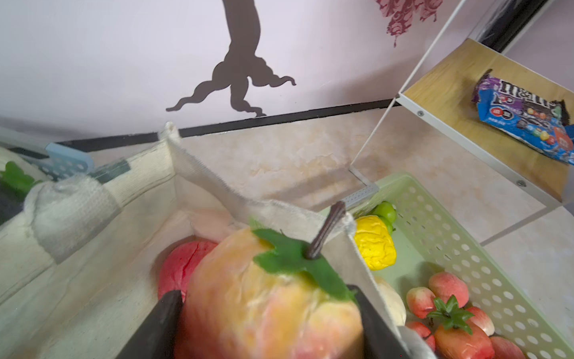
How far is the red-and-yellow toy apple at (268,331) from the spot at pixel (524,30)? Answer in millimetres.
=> 827 mm.
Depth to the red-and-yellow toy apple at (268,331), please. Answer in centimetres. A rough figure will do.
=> 7 cm.
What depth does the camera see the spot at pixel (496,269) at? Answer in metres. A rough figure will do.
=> 0.36 m.
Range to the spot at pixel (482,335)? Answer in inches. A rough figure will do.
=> 14 in.
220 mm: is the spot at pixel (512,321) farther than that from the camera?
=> Yes.
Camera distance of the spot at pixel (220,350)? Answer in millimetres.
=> 69 mm.
